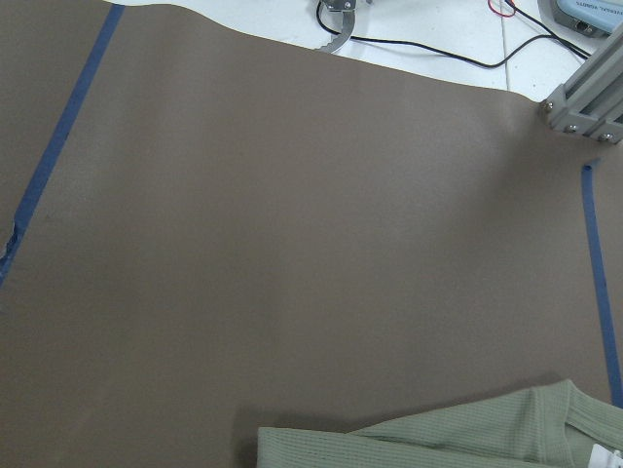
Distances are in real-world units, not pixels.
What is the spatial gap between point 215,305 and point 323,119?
167 mm

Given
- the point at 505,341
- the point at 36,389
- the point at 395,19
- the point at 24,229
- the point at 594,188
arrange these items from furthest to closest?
the point at 395,19 → the point at 594,188 → the point at 505,341 → the point at 24,229 → the point at 36,389

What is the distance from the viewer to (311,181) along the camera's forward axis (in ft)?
1.071

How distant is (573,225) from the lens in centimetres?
35.3

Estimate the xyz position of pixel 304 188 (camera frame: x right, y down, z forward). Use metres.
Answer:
(-0.006, -0.034, 0.323)

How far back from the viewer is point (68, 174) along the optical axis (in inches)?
11.60

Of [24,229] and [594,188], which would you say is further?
[594,188]

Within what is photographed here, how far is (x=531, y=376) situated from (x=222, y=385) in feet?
0.646

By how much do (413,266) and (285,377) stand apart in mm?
115

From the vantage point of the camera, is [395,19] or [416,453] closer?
[416,453]

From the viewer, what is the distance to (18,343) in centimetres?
24.8

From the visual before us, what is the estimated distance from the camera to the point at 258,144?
13.04 inches

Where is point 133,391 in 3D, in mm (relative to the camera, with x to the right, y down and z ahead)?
(-98, 85, 249)

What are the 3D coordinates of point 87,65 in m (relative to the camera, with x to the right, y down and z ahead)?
(-0.165, -0.126, 0.332)

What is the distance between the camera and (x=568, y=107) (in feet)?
1.207

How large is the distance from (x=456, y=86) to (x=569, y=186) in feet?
0.414

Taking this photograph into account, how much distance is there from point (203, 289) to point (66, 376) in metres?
0.087

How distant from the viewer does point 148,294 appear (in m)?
0.272

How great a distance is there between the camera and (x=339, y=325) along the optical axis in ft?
0.938

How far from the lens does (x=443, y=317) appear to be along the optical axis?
0.986ft

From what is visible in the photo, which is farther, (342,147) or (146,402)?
(342,147)

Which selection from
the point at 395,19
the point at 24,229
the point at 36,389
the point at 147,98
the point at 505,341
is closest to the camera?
the point at 36,389

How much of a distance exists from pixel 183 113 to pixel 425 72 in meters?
0.334
